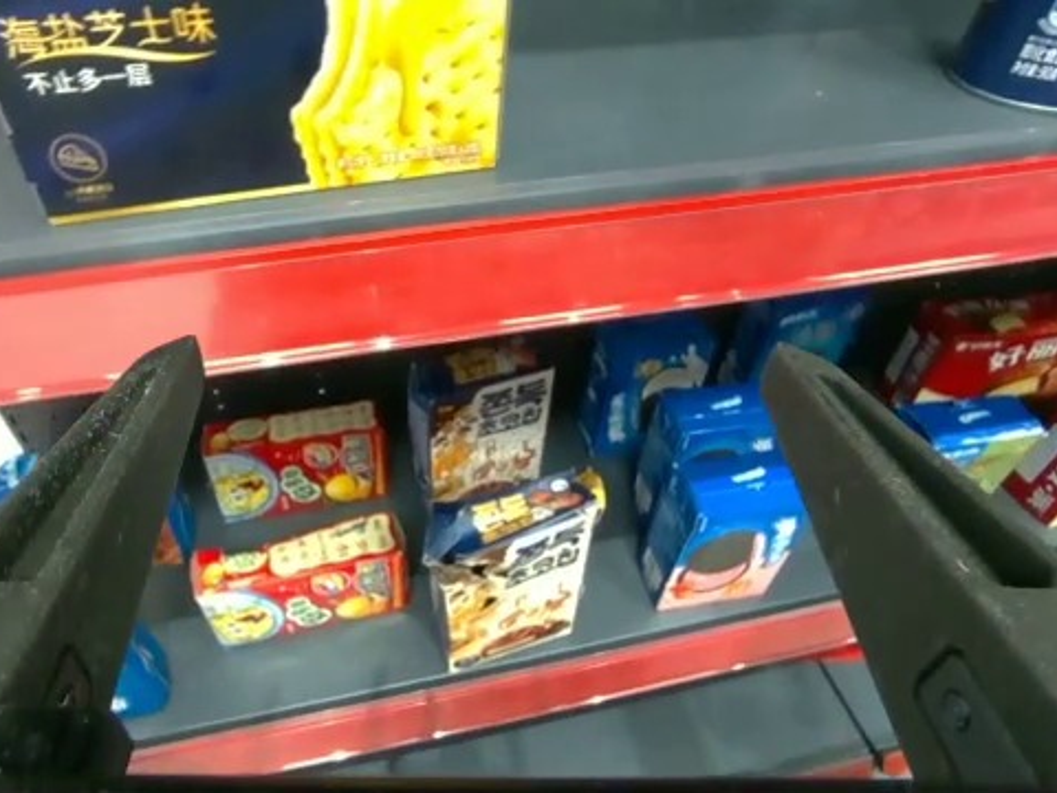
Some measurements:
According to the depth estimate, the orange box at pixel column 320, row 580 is 526 mm from the camera.
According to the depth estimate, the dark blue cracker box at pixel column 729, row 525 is 510 mm from the camera.
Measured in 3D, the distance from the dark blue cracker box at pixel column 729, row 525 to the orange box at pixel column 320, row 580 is 290 mm.
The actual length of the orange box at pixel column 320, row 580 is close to 146 mm.
